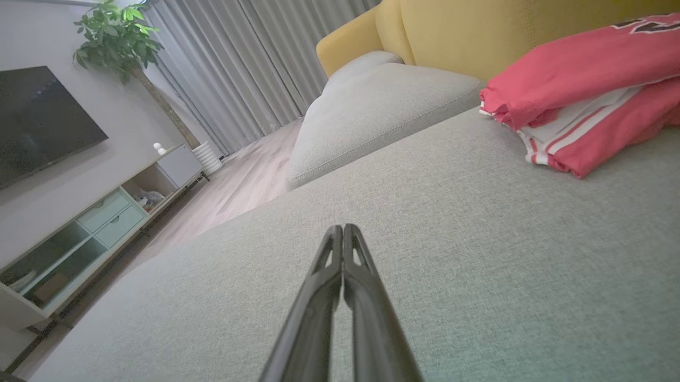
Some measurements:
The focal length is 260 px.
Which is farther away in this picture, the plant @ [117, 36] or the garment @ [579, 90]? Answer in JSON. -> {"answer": "plant"}
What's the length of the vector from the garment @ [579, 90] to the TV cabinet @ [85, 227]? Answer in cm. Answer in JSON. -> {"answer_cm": 241.9}
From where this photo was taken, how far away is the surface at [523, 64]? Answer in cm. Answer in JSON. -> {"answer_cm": 26.0}
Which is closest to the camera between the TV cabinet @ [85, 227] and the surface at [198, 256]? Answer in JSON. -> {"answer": "surface at [198, 256]"}
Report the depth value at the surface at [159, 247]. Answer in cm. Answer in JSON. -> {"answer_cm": 188.3}
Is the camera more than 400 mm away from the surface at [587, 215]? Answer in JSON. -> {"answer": false}
